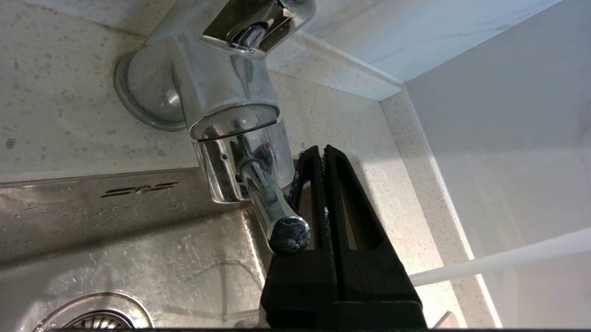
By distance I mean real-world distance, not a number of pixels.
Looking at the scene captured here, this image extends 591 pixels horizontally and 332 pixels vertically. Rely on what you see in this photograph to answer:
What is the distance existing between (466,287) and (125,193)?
487mm

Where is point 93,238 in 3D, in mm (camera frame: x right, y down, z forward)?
(-201, 67, 295)

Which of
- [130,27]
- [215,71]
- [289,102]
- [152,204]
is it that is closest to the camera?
[215,71]

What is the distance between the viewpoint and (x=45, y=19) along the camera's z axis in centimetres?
15.7

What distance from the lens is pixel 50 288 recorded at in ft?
0.936

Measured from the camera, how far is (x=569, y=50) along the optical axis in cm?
37.9

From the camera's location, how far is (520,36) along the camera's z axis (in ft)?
1.330

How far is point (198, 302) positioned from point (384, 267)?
1.195 feet

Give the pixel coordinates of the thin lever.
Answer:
(272, 208)

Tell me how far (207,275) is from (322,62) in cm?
30.7

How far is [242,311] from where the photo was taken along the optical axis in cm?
41.4

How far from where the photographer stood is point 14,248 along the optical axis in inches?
9.36

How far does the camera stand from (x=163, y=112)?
175 millimetres

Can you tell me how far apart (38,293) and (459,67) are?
585 millimetres

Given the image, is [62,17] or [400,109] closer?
[62,17]

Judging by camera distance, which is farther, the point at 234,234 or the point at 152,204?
the point at 234,234

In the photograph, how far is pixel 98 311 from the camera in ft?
1.006

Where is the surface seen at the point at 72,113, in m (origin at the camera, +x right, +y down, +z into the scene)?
(-0.118, -0.030, 0.158)
